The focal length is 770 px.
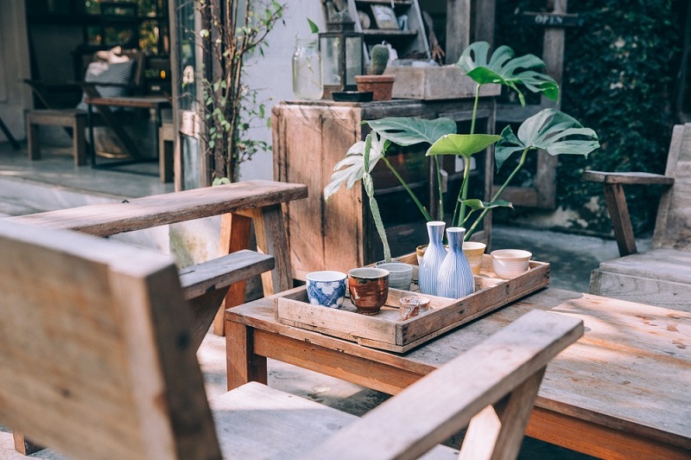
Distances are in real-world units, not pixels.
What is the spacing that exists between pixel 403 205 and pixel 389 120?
3.27 ft

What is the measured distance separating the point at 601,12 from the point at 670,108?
0.81m

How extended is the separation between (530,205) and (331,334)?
3597mm

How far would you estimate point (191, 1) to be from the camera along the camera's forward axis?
4.20 meters

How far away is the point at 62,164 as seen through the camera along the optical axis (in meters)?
6.70

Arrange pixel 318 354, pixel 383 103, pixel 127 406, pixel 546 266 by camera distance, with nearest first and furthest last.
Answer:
1. pixel 127 406
2. pixel 318 354
3. pixel 546 266
4. pixel 383 103

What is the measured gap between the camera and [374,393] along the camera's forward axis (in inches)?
109

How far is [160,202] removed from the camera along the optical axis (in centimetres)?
256

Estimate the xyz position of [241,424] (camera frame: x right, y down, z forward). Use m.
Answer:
(-0.21, 0.38, 1.52)

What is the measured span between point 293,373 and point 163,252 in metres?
1.58

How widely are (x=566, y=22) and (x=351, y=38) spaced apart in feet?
6.61

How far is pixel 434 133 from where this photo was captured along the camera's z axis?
256 cm

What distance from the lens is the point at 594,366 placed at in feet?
5.69

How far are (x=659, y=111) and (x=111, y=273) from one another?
492 centimetres

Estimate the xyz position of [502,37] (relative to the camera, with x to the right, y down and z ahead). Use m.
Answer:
(1.09, -1.34, 5.37)

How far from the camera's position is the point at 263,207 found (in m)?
2.89

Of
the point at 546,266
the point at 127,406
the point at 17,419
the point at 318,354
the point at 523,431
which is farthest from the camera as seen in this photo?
the point at 546,266

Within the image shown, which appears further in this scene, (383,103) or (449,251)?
(383,103)

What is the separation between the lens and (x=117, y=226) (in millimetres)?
2258

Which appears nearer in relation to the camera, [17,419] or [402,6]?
[17,419]

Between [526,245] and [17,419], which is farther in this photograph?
[526,245]

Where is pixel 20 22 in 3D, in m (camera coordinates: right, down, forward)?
(-3.49, -2.22, 8.30)

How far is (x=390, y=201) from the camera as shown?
350cm
